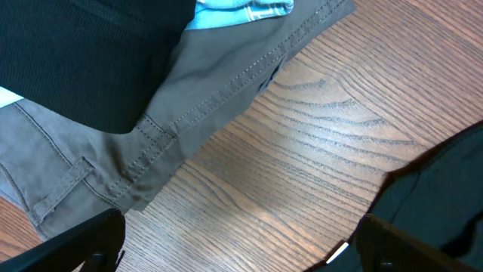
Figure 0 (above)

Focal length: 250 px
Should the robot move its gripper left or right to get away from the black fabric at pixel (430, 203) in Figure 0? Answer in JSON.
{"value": "left"}

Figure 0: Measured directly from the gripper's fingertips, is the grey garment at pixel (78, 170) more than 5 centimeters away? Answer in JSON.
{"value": true}

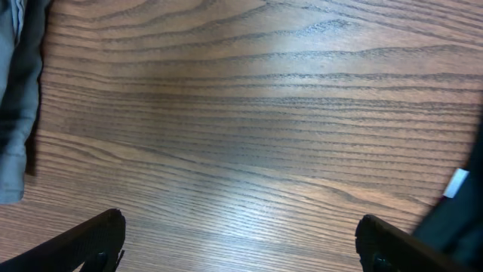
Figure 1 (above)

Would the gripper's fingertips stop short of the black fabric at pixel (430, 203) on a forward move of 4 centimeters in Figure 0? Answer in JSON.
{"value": true}

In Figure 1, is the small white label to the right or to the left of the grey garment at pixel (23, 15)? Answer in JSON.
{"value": "right"}

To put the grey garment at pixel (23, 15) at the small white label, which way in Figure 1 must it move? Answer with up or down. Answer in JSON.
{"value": "down"}

